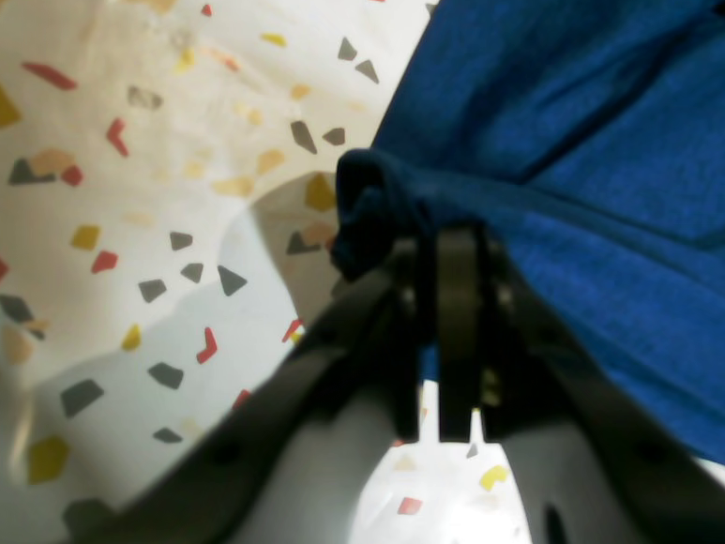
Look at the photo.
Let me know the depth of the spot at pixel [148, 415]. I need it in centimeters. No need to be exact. around 18 cm
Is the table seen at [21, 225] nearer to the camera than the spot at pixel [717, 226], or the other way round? the table seen at [21, 225]
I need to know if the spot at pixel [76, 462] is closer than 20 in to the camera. yes
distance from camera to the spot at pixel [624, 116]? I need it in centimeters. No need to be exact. around 20 cm
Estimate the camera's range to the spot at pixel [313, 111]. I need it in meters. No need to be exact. around 0.19 m
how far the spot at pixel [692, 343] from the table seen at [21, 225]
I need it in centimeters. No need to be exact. around 25 cm
